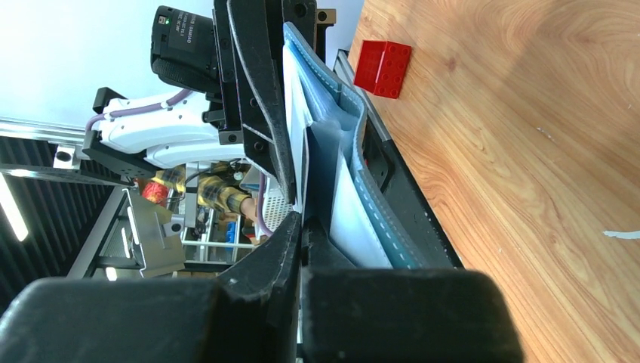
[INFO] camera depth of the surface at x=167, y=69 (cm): 26.8
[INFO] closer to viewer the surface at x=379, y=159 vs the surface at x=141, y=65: surface at x=379, y=159
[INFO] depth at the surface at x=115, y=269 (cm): 476.8
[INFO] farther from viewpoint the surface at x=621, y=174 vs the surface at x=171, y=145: surface at x=171, y=145
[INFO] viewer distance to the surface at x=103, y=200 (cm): 486.8
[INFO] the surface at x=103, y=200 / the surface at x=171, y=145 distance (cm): 536.5
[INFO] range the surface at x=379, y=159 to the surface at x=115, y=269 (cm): 549.4
